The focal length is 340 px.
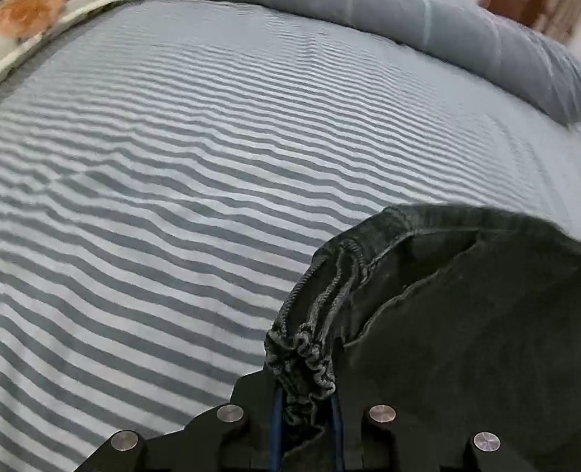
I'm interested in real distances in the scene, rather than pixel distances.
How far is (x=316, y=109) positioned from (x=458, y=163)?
194 millimetres

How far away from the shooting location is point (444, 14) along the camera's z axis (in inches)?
25.04

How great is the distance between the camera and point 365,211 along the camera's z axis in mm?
304

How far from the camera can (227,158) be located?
0.309m

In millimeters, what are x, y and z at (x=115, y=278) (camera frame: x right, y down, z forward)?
(-122, 28, 216)

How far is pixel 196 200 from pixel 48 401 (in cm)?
18.9

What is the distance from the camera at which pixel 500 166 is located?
0.434 meters

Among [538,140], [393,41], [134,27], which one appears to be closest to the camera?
[134,27]

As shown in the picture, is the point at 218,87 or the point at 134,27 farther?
the point at 134,27

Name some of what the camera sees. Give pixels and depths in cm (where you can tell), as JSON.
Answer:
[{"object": "striped bed sheet", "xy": [134, 192], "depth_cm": 26.4}, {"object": "dark grey pants", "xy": [498, 304]}]

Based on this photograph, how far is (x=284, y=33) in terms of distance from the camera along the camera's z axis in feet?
1.815

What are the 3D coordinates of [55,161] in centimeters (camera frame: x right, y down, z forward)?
(-22.3, -7.4, 26.6)

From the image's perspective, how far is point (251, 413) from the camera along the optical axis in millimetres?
77

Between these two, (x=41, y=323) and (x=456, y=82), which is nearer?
(x=41, y=323)

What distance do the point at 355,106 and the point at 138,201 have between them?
30.0cm

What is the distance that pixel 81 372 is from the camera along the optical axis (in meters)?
0.173

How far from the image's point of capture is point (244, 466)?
2.40 inches

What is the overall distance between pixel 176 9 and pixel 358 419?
0.756 meters
